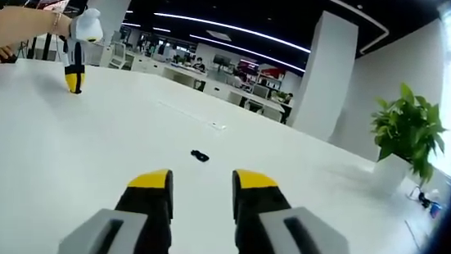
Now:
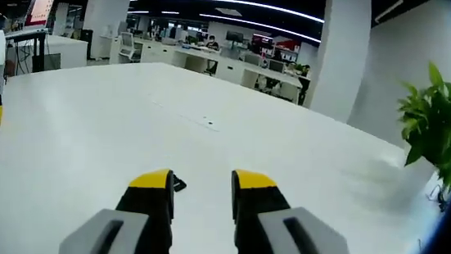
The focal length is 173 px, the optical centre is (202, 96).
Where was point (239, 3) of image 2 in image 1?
[230, 28]
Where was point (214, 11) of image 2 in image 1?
[205, 34]
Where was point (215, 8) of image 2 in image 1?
[206, 31]
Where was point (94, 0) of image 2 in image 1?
[92, 5]
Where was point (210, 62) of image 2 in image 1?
[197, 83]
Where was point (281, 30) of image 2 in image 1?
[267, 58]
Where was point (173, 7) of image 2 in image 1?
[165, 25]
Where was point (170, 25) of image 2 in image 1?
[160, 43]
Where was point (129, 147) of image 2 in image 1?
[156, 132]
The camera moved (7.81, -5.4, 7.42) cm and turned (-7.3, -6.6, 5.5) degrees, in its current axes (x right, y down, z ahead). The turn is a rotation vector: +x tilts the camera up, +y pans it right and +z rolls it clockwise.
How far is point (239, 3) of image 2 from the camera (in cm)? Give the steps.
Same point in image 1: (230, 28)
Lens distortion: too large to triangulate
Depth ≈ 380.8 cm
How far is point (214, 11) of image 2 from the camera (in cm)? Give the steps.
Same point in image 1: (205, 34)
Lens distortion: too large to triangulate
Depth ≈ 405.3 cm
